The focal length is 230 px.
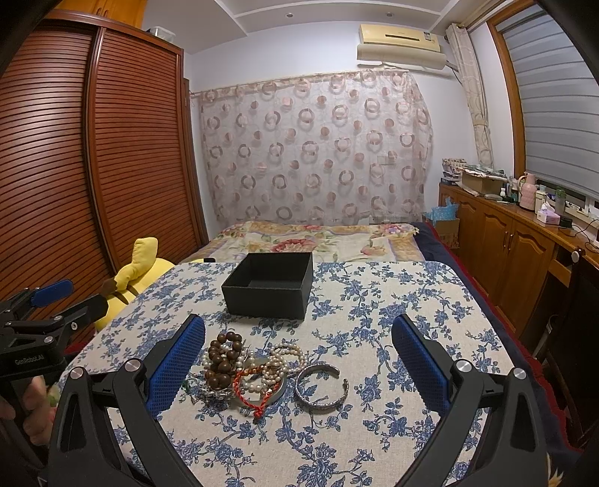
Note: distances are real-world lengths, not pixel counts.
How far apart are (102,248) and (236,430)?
95.6 centimetres

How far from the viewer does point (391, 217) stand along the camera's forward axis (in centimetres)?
214.1

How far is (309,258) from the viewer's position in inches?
15.91

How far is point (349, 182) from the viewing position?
82.28 inches

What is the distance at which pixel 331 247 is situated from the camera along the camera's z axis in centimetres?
127.9

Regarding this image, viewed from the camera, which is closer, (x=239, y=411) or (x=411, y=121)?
(x=239, y=411)

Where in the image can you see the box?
(270, 286)

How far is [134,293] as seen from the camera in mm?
613

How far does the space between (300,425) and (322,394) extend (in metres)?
0.045

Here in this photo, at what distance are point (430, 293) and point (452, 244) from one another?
5.516ft

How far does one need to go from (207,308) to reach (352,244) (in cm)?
102.8

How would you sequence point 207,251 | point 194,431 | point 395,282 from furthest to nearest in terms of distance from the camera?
point 207,251 → point 395,282 → point 194,431

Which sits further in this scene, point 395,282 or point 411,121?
point 411,121

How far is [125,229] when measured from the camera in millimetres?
834

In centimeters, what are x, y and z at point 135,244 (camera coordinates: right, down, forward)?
(-55.3, -2.8, 64.4)

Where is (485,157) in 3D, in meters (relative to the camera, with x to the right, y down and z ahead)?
(1.641, -0.840, 1.391)

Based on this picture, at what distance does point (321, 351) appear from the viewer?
0.918 feet

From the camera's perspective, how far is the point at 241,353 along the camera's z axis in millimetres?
267
